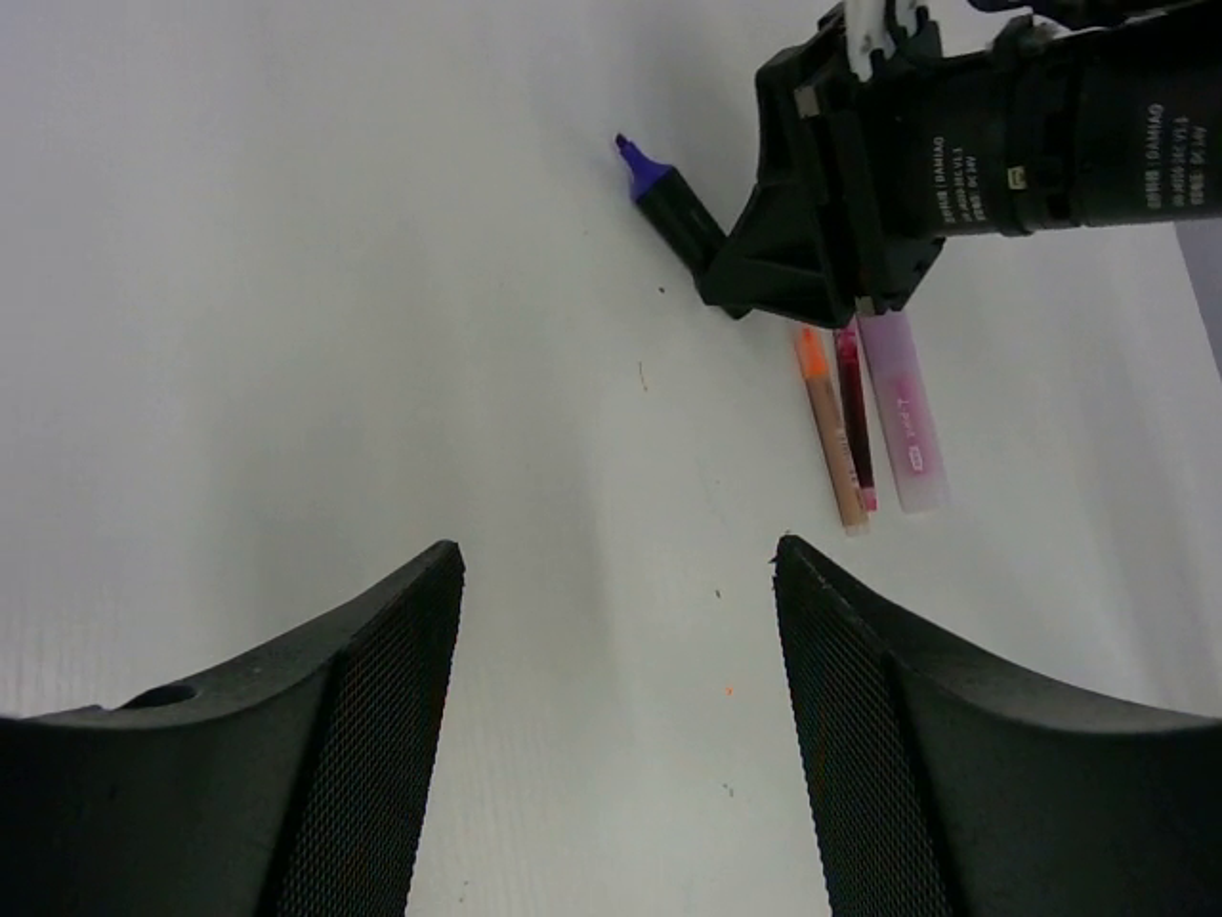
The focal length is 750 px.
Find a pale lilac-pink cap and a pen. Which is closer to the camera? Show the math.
Pale lilac-pink cap: at (898, 409), depth ≈ 38.7 cm
Pen: at (669, 191), depth ≈ 33.6 cm
Comparison: 33.6 < 38.7
Closer to the camera: pen
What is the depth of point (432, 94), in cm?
30.7
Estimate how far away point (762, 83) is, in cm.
24.7
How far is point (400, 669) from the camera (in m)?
0.108
